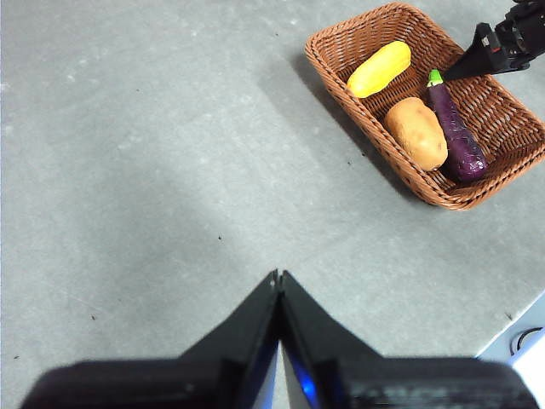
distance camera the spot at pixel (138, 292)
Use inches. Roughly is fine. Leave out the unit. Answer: 16
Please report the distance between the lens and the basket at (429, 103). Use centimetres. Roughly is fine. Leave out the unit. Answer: 50
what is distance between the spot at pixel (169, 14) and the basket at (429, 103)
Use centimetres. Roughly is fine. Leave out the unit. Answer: 40
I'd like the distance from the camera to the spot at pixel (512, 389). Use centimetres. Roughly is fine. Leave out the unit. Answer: 5
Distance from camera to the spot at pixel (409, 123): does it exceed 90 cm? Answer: no
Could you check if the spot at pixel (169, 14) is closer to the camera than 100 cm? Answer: yes
